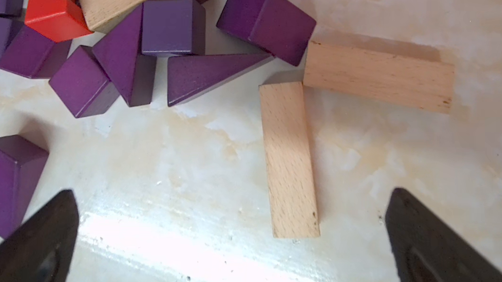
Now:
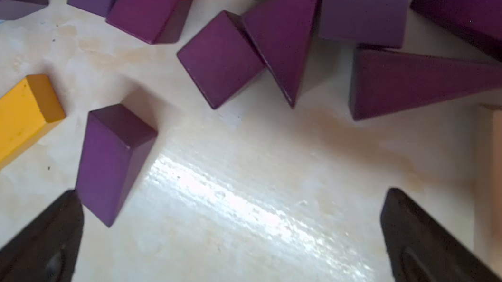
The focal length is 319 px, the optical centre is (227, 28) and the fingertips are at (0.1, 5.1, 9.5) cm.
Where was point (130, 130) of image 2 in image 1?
[20, 151]
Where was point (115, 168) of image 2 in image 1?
[7, 185]
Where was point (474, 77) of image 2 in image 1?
[234, 64]
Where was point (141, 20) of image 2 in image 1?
[23, 61]
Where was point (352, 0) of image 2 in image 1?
[161, 26]
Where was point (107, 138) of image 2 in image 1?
out of view
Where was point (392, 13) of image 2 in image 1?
[184, 31]
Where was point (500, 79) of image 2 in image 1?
[251, 63]
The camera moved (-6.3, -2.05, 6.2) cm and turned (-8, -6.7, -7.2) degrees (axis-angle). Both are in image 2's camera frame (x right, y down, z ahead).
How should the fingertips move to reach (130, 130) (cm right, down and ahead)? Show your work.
In image 1: (20, 151)
Lens distortion: small
Corrected for the turn = (20, 151) rotated by (8, 6.7, 7.2) degrees = (66, 74)
Shift in x = 66 - 130 = -64 px
Pixels from centre = 66 - 227 = -161 px
Depth = (focal length * move right - pixels from centre * move ahead) / shift = (319 * (-6.3) - (-161) * 6.2) / (-64) = (-2009.7 - (-998.2)) / (-64) = -1011.5 / (-64) = 15.8 cm
Right of the camera ~ -4.9 cm
Down from the camera ~ 4.7 cm
From the fingertips = (right, down, depth) - fingertips = (-4.9, 4.7, 15.8) - (0.1, 5.1, 9.5) = (-5.0, -0.4, 6.3) cm
Between the fingers? no
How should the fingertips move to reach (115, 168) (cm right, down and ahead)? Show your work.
In image 1: (7, 185)
Lens distortion: small
Corrected for the turn = (7, 185) rotated by (8, 6.7, 7.2) degrees = (54, 102)
Shift in y = 102 - 168 = -66 px
Pixels from centre = 102 - 28 = 74 px
Depth = (focal length * move down - pixels from centre * move ahead) / shift = (319 * (-2.05) - 74 * 6.2) / (-66) = (-653.95 - 458.8) / (-66) = -1112.75 / (-66) = 16.9 cm
Right of the camera ~ -6.0 cm
Down from the camera ~ 6.9 cm
From the fingertips = (right, down, depth) - fingertips = (-6.0, 6.9, 16.9) - (0.1, 5.1, 9.5) = (-6.1, 1.8, 7.4) cm
Between the fingers? no
